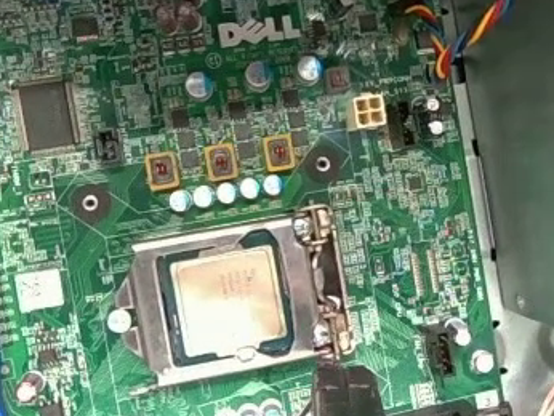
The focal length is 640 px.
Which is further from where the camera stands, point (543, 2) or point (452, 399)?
point (452, 399)

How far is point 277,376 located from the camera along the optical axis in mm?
210

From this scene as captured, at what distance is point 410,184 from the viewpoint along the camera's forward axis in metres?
0.213

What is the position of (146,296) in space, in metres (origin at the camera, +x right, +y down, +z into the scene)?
(-0.041, 0.028, 0.202)

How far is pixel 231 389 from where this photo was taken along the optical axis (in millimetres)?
209

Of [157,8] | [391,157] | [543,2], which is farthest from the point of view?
[391,157]

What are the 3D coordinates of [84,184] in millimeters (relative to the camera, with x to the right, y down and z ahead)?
(-60, -7, 202)

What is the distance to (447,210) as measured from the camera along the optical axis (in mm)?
215

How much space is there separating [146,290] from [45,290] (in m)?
0.031

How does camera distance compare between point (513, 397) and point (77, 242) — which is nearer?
point (77, 242)

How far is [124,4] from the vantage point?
202 millimetres

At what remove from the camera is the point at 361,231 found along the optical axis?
21.2 centimetres

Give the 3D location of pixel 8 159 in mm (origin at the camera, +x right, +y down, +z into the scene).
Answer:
(-83, -15, 200)

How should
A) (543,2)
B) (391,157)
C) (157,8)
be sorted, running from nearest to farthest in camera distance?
(543,2)
(157,8)
(391,157)

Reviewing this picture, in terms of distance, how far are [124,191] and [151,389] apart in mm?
64

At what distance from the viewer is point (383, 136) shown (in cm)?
21.2

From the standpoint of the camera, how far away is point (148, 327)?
203 millimetres

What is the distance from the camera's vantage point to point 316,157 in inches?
8.27

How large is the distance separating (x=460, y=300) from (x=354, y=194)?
0.052 metres

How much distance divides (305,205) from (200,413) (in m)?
0.075

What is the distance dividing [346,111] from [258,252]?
0.055 meters
